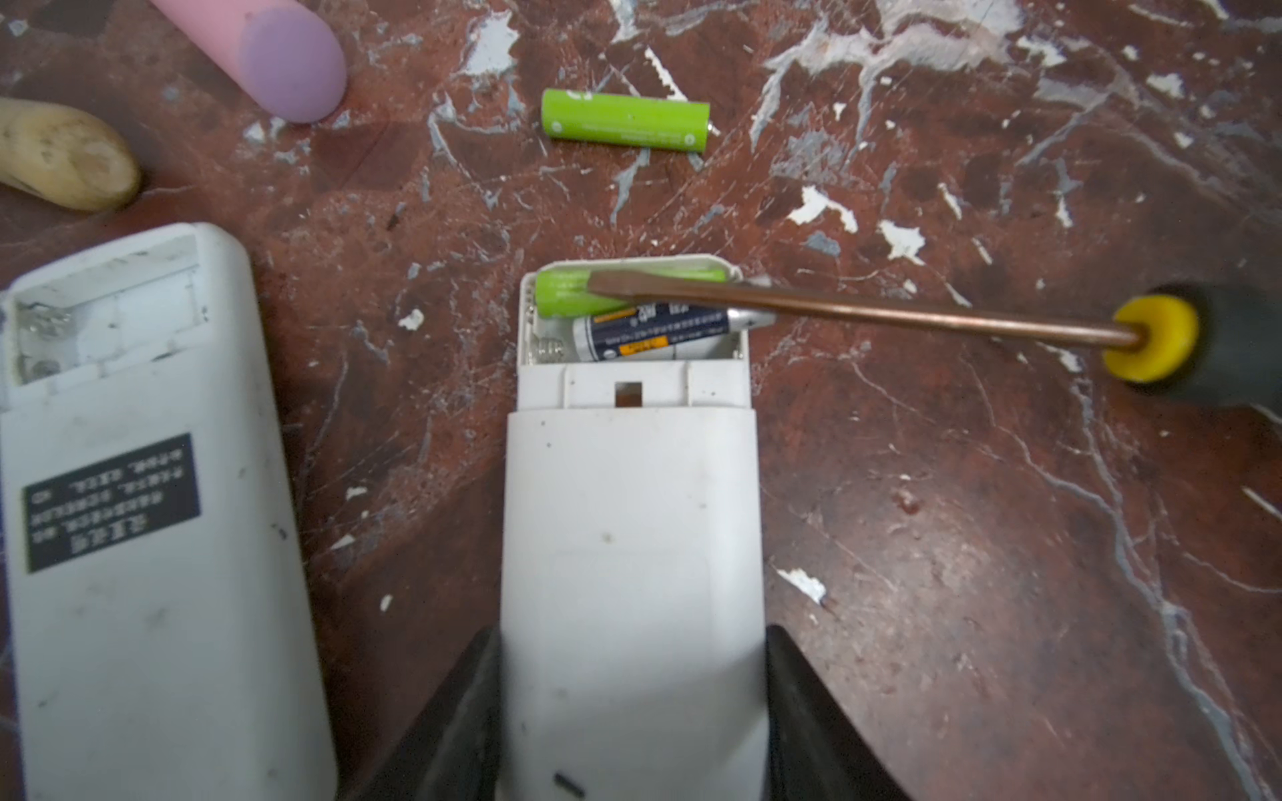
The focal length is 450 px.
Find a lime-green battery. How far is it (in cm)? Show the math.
Position in the image: (581, 115)
Edge pixels: (542, 112), (708, 128)
Size in pixels = √((708 − 542)² + (128 − 112)²) = 167 px
Physical size ≈ 4.3 cm
Distance = focal length × physical size ÷ size in pixels = 450 × 4.3 ÷ 167 = 11.6 cm
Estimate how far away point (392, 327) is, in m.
0.117
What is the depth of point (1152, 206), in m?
0.113
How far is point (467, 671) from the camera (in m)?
0.079
